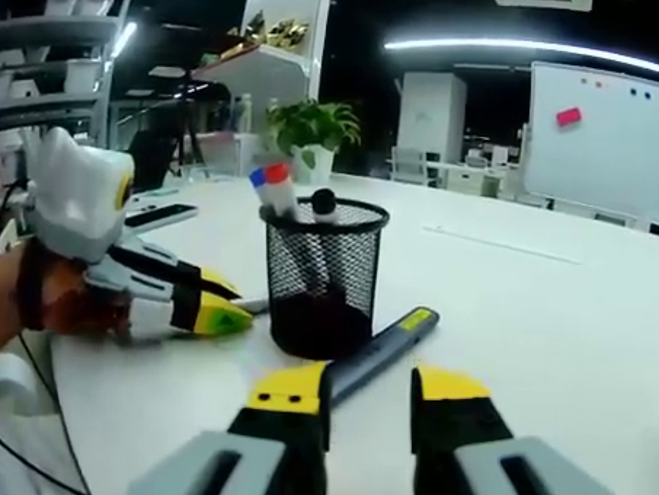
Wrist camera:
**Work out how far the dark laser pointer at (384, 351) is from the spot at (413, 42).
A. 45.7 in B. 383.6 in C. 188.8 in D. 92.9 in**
C

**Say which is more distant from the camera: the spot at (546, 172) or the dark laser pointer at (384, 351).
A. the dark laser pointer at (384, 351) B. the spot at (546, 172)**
B

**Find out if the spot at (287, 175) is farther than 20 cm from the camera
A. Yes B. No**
B

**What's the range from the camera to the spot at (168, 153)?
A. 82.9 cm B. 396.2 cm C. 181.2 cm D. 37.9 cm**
A

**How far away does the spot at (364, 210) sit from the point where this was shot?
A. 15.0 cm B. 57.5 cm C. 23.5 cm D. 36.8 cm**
C

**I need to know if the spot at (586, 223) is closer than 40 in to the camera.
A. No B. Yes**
B

